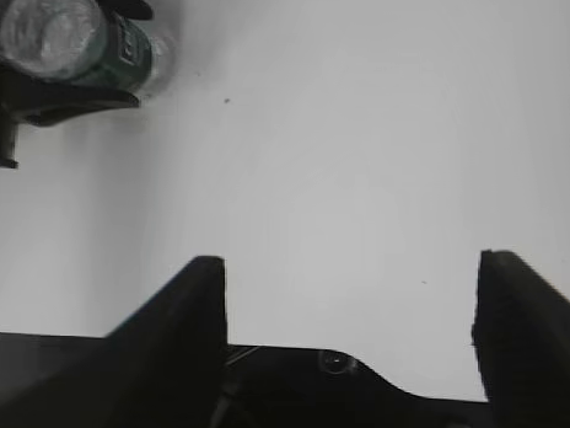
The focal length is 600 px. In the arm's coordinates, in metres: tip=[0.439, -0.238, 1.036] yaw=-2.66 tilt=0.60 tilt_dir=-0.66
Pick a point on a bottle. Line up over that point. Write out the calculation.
Bottle: pixel (26, 15)
Going straight down, the gripper lands at: (460, 256)
Error right in the picture ≈ -0.209 m
Error up in the picture ≈ 0.129 m
Picture right, in the arm's axes = (cos(yaw), sin(yaw)) = (cos(-2.66), sin(-2.66)) = (-0.886, -0.463)
Picture up, in the arm's axes = (-sin(yaw), cos(yaw)) = (0.463, -0.886)
Move = error right · picture right + error up · picture up = -0.209 · (-0.886, -0.463) + 0.129 · (0.463, -0.886) = (0.245, -0.018) m
Target = tip + move = (0.439, -0.238) + (0.245, -0.018) = (0.684, -0.256) m
Distance to move = √(0.245² + (-0.018)²) = 0.246 m
Lined up already (within 0.02 m)? 0.246 ≥ 0.02, so no
